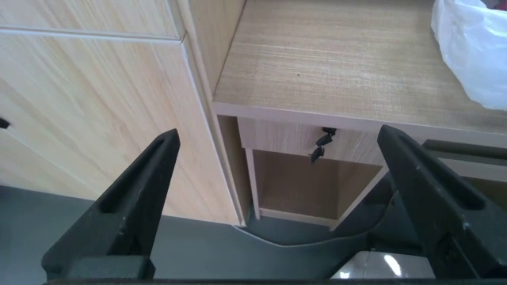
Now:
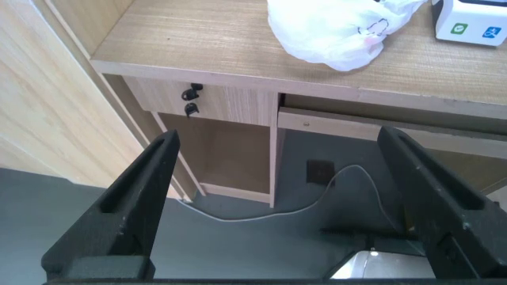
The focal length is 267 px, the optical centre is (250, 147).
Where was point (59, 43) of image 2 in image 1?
[190, 87]
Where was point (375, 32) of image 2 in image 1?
out of view
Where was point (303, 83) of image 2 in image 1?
[481, 134]
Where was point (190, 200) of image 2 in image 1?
[245, 224]
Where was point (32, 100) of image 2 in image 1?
[116, 138]
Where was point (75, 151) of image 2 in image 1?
hidden
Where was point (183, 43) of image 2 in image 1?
[318, 81]
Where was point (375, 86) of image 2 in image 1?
out of view
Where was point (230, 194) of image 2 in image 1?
[287, 218]
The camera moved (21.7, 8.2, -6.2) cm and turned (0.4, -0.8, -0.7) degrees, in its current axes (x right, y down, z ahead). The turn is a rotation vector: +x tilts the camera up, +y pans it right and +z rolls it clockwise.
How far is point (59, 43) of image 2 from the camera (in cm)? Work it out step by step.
Match in image 1: (190, 87)
Lens distortion: small
With the camera's turn undone = (190, 87) rotated by (-0.4, 0.8, 0.7) degrees = (195, 88)
Shift in x = 195 - 59 = 136 px
Pixels from centre = 195 - 250 = -55 px
Depth = (focal length * move right - pixels from centre * move ahead) / shift = (267 * 21.7 - (-55) * (-6.2)) / 136 = (5793.9 - 341) / 136 = 5452.9 / 136 = 40.1 cm
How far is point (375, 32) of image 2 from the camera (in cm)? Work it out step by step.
Match in image 1: out of view, so can't triangulate
Depth: about 36.5 cm
